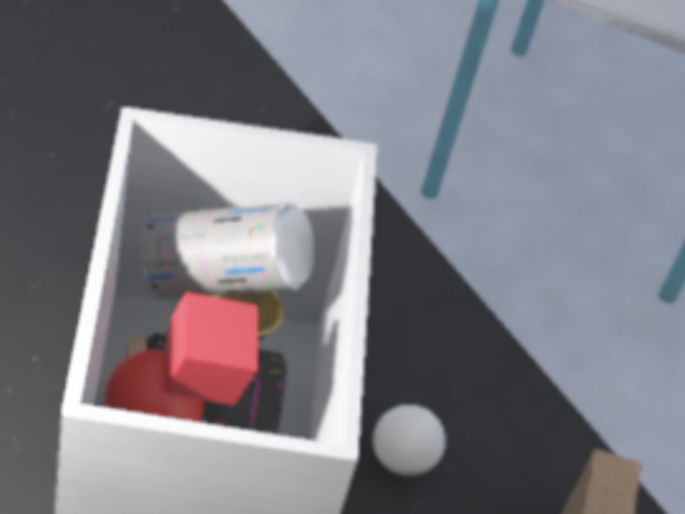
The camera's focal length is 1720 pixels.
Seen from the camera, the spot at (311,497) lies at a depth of 1.20m.
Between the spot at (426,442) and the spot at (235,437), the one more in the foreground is the spot at (235,437).
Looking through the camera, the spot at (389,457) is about 1.40m away.
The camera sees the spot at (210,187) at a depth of 1.40m.
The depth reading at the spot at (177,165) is 1.38m.
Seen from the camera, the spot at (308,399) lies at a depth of 1.47m.
